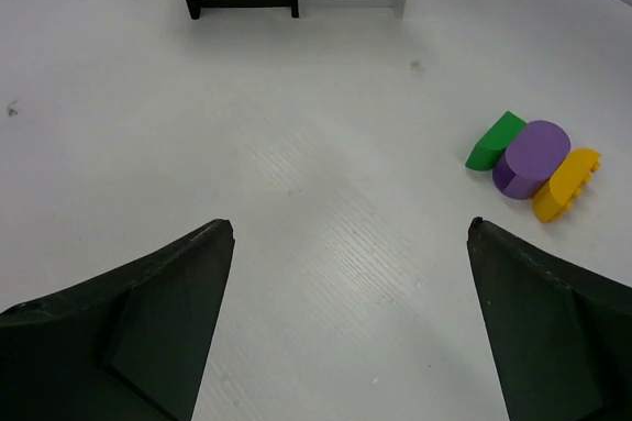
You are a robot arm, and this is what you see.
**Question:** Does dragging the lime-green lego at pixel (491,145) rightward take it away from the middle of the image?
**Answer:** Yes

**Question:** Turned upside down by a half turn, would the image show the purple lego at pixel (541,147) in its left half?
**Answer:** Yes

